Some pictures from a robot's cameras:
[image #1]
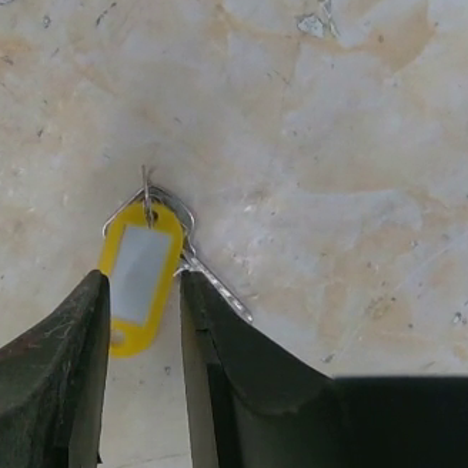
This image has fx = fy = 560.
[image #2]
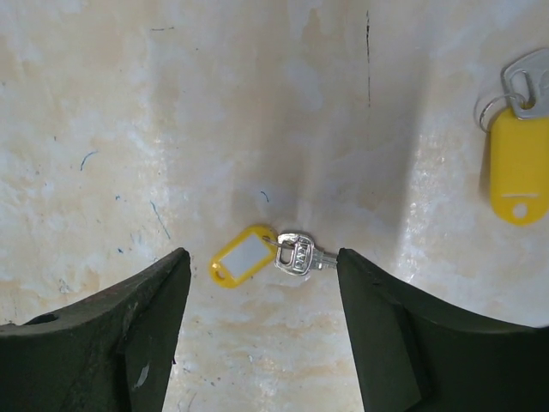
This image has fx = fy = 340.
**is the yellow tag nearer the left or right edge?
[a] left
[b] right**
b

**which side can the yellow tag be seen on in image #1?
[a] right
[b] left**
b

